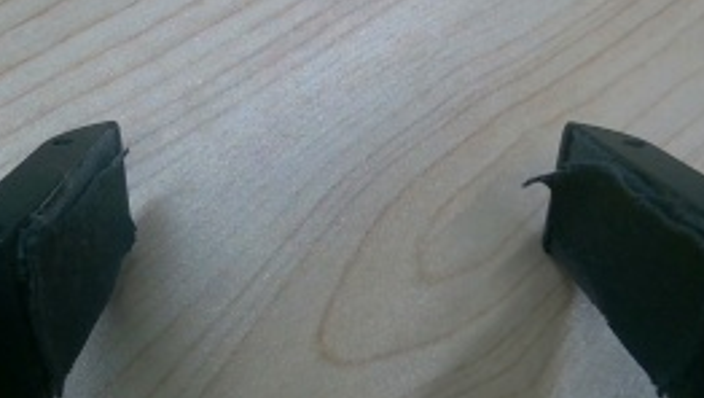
**Question:** When you look at this picture and think about how far things are from the camera, which would you say is nearer, the spot at pixel [1, 73] or the spot at pixel [619, 197]? Tell me briefly.
**Answer:** It's the spot at pixel [619, 197].

**Question:** What's the distance to the spot at pixel [14, 350] from the camera position? Tell me briefly.
**Answer:** Approximately 5.9 cm.

**Question:** From the camera, how far is the spot at pixel [108, 114]? Tell me briefly.
**Answer:** Its depth is about 11.1 cm.

**Question:** In this image, is the spot at pixel [420, 90] over 9 cm away from the camera?
**Answer:** Yes

**Question:** Range to the spot at pixel [6, 92]? Tell me briefly.
**Answer:** 11.1 cm.

